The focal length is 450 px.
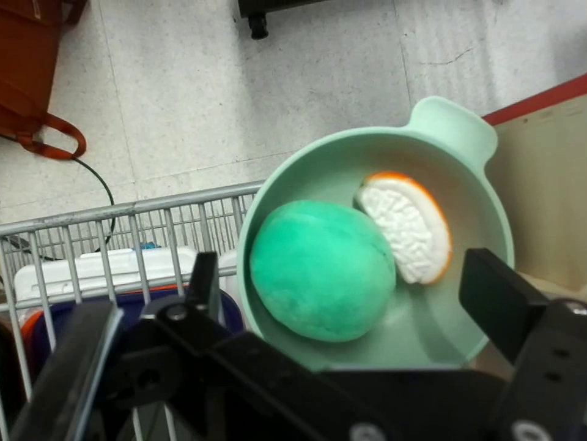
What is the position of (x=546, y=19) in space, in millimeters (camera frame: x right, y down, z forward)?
(503, -400, 935)

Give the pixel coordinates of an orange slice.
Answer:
(409, 226)

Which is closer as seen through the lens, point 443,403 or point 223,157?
point 443,403

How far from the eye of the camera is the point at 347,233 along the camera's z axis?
18.8 cm

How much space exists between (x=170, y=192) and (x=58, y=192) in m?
0.246

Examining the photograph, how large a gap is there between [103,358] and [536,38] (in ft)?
3.507

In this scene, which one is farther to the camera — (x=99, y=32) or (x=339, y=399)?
(x=99, y=32)

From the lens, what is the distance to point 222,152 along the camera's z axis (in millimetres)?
937

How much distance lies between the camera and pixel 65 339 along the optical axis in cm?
9.9

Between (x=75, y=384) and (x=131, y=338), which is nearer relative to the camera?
(x=75, y=384)

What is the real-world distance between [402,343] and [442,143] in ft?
0.316

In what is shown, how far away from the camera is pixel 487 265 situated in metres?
0.149

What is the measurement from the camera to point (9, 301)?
24.8cm

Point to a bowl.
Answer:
(360, 154)

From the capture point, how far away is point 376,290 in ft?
0.612

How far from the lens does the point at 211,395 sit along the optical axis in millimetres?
94

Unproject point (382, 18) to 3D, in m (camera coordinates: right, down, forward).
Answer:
(0.179, -0.410, 0.928)

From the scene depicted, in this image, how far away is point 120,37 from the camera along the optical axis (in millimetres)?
919

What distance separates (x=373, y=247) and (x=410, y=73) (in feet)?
2.737
